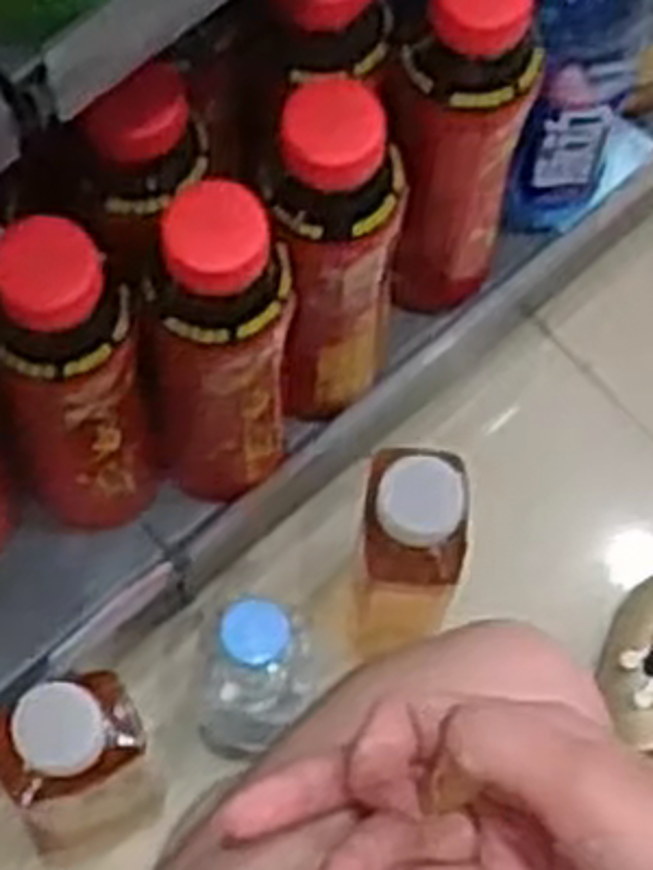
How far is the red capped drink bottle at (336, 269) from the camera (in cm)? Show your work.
Edge pixels: (336, 76), (336, 415)
Physical size: about 14.9 cm
Apparent size = 415 - 76 = 339 px
Focal length: about 1680 px
Distance from the camera = focal length * physical size / apparent size = 1680 * 14.9 / 339 = 73.8 cm
